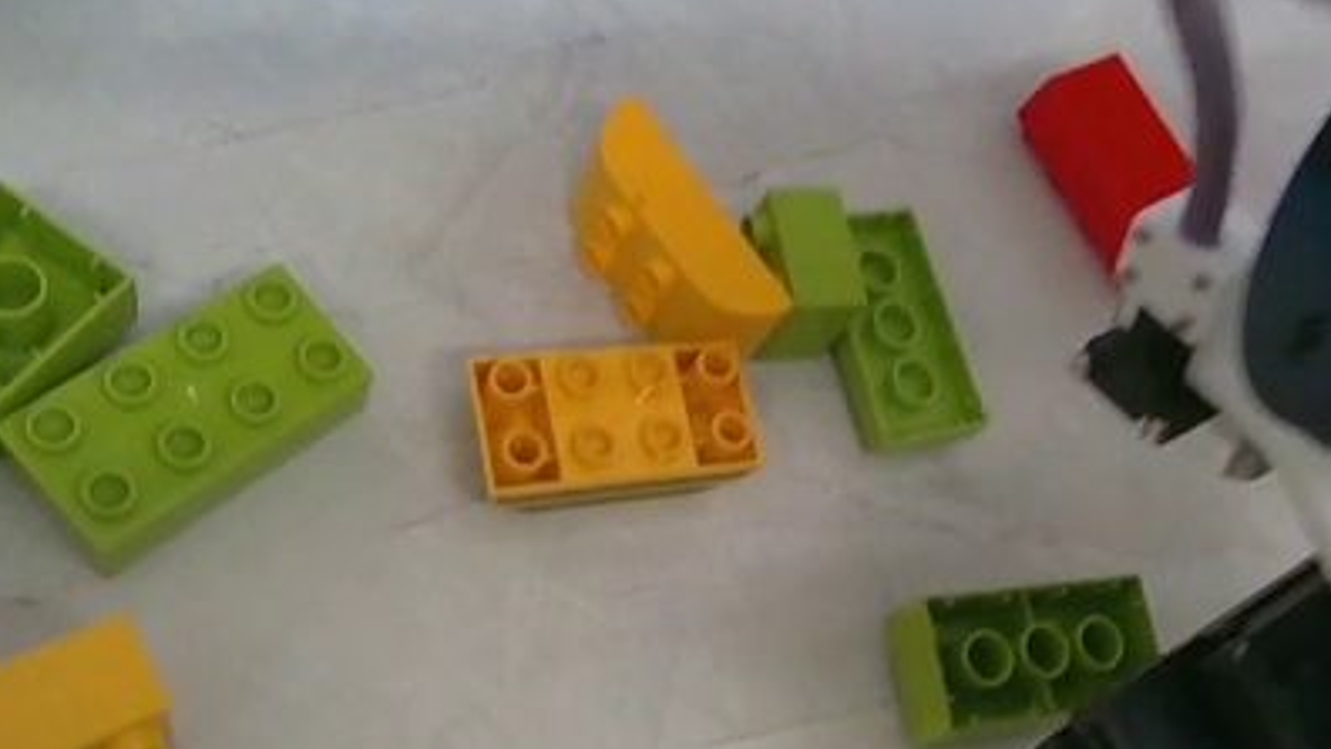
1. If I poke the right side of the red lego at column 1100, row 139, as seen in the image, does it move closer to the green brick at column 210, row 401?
yes
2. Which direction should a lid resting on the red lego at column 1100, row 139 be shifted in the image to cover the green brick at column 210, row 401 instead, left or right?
left
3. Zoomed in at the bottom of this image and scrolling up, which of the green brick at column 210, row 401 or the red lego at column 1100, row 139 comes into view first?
the green brick
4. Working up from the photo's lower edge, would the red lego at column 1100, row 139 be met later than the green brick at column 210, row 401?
yes
